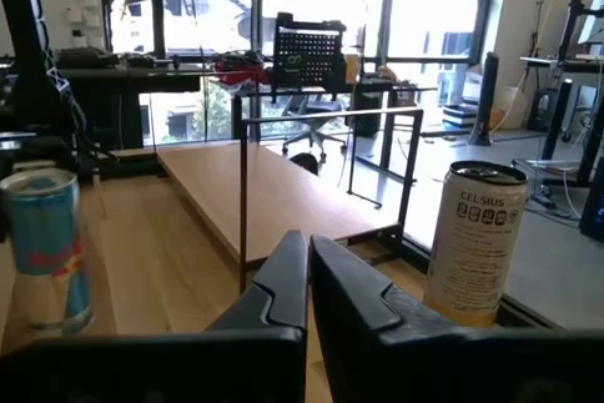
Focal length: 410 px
Approach-axis distance from fingertips to the black frame rail, please. Use a full sentence.
The remaining forward travel before the fingers are even with the black frame rail is 23.3 centimeters.
how much further forward from fingertips to the can @ (483, 203)
Use a full sentence.
The along-axis distance from the fingertips to the can @ (483, 203) works out to 16.4 centimeters.
Determine the left-right offset of the can @ (483, 203) from the fingertips. Use a full sentence.
The lateral offset of the can @ (483, 203) from the gripper fingertips is 13.4 centimeters right.
left or right of the jaws: the black frame rail
Use a full sentence.
To grasp the black frame rail, the jaws have to slide left.
